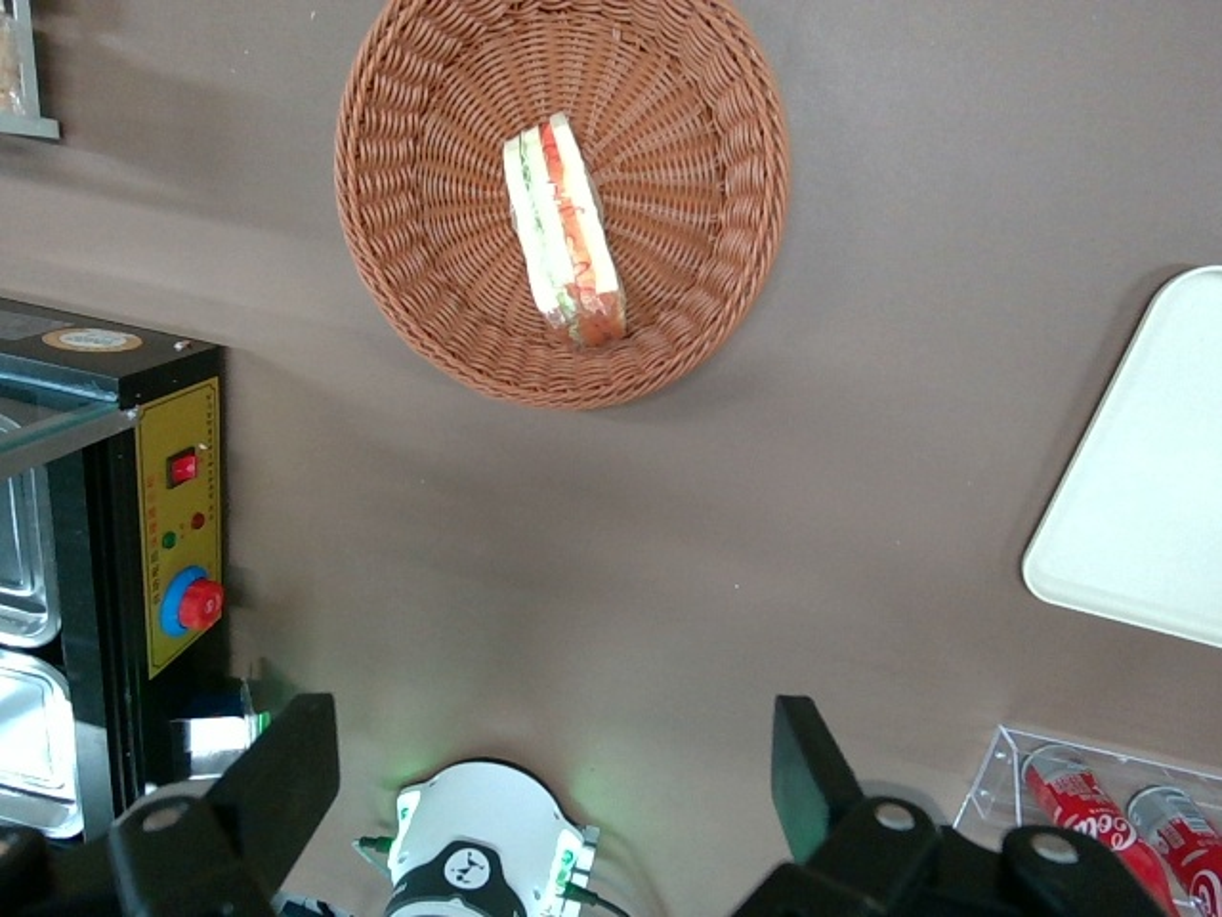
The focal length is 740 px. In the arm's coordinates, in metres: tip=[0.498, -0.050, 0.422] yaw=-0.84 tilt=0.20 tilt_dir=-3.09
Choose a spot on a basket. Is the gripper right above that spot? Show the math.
Basket: at (663, 85)
Going straight down, the gripper lands at: (662, 374)
Error right in the picture: about -0.003 m
Error up in the picture: about 0.185 m
Picture right, in the arm's axes = (cos(yaw), sin(yaw)) = (cos(-0.84), sin(-0.84)) = (0.667, -0.745)
Picture up, in the arm's axes = (-sin(yaw), cos(yaw)) = (0.745, 0.667)
Move = error right * picture right + error up * picture up = -0.003 * (0.667, -0.745) + 0.185 * (0.745, 0.667) = (0.136, 0.126) m
Goal = tip + move = (0.498, -0.050) + (0.136, 0.126) = (0.634, 0.076) m
Distance to move = sqrt(0.136^2 + 0.126^2) = 0.185 m
Lined up (within 0.02 m)? 0.185 >= 0.02, so no
